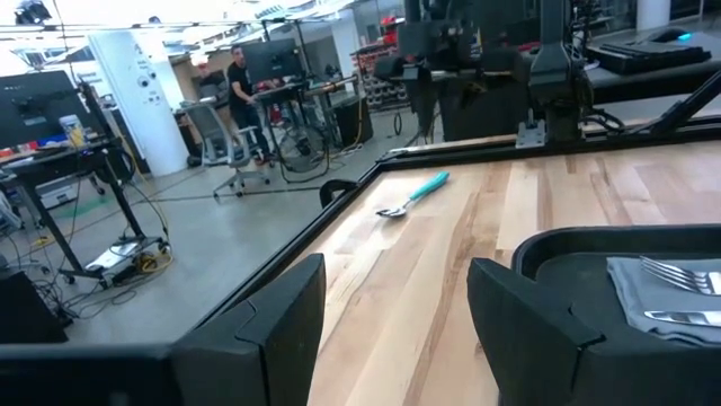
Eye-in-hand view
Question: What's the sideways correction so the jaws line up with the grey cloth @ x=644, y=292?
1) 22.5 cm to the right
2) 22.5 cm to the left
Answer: 1) 22.5 cm to the right

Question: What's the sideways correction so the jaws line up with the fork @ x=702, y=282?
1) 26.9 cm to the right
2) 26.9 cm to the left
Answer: 1) 26.9 cm to the right

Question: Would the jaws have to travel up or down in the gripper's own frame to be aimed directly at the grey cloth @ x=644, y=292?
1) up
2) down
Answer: 2) down

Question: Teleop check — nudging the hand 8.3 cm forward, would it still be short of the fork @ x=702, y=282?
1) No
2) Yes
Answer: 2) Yes

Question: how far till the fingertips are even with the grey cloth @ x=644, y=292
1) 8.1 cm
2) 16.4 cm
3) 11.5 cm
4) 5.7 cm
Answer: 2) 16.4 cm

